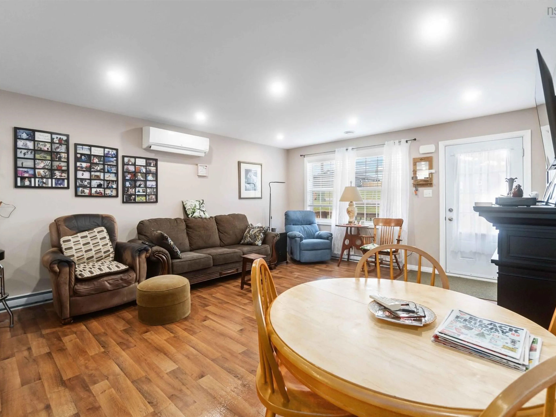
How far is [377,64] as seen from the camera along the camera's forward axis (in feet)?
8.19

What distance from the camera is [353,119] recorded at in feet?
13.6

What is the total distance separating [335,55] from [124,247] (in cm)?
311

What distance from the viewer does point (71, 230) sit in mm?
3079

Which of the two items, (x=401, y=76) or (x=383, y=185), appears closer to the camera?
(x=401, y=76)

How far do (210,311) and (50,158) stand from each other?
2673 millimetres

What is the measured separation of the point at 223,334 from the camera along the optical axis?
2.41 m

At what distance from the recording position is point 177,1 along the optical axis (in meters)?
1.68

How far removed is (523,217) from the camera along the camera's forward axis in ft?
5.40

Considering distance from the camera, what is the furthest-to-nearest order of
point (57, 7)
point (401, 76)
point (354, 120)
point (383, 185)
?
point (383, 185), point (354, 120), point (401, 76), point (57, 7)

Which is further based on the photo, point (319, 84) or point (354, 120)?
point (354, 120)

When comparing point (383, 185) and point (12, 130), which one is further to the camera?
point (383, 185)

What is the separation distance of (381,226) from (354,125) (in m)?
1.80

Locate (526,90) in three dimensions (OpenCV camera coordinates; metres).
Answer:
(2.83, -1.34, 3.15)

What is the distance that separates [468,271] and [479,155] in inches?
69.9

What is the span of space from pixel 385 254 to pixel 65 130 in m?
5.17

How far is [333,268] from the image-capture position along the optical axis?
4.75 metres

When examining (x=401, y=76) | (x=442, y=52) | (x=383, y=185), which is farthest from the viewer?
(x=383, y=185)

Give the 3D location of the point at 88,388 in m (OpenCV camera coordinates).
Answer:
(-1.22, 1.16, 1.69)

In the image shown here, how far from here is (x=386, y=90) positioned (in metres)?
3.08

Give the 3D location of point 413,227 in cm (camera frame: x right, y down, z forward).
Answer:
(232, 33, 470)

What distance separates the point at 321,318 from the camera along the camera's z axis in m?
1.11

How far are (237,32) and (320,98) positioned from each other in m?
1.52
